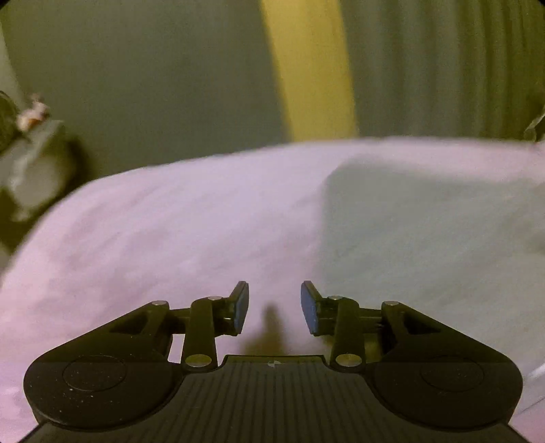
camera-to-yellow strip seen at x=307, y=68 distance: 32.3 in
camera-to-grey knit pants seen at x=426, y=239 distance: 8.1 in
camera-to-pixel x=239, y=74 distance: 34.7 in
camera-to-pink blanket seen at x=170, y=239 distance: 10.6 in
